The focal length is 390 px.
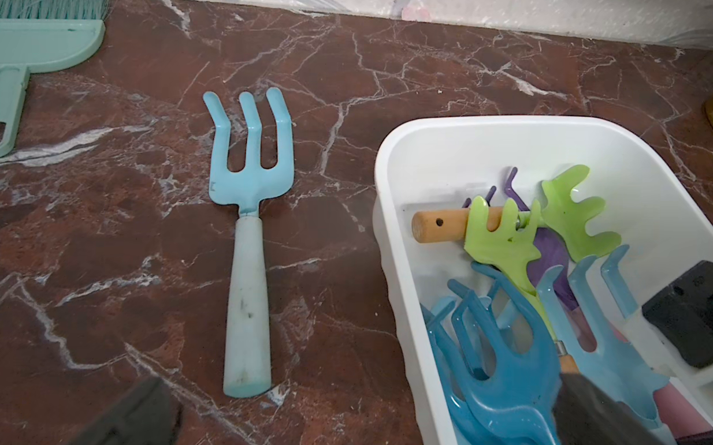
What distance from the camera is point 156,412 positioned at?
0.309ft

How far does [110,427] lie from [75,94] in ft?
1.021

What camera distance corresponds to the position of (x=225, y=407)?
23.2cm

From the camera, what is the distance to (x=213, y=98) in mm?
298

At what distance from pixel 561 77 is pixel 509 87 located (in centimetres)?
8.9

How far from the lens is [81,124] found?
291 mm

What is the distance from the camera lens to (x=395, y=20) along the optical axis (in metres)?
0.443

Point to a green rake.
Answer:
[507,232]

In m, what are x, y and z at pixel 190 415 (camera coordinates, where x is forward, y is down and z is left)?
(0.226, 0.097, 0.090)

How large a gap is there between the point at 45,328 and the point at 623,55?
0.680 metres

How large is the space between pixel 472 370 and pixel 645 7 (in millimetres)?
601

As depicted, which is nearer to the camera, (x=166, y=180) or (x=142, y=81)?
(x=166, y=180)

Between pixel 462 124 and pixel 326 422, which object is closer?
pixel 326 422

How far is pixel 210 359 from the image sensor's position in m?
0.241

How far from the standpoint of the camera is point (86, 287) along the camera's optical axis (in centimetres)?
24.3

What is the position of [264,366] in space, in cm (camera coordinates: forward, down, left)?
(22.6, 7.3, 5.0)

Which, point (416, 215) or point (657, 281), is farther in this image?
point (657, 281)

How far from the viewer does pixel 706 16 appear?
1.891ft
